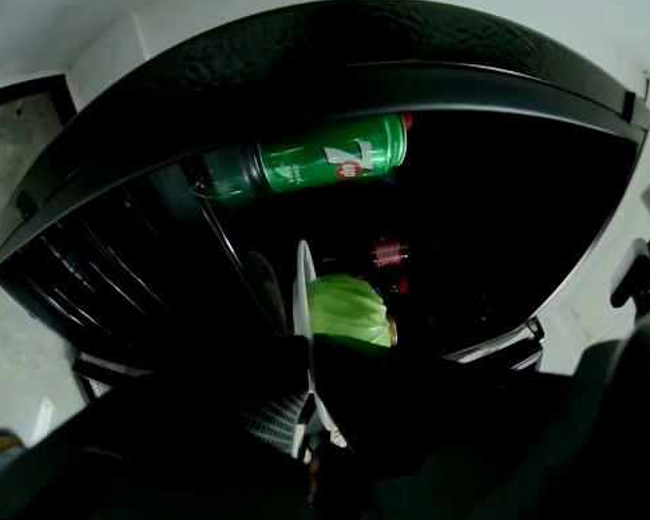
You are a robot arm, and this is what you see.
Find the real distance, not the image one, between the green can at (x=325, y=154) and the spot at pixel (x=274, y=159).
3.5 cm.

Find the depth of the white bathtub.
This photo doesn't show any white bathtub.

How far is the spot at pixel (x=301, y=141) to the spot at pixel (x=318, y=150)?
1.3 cm.

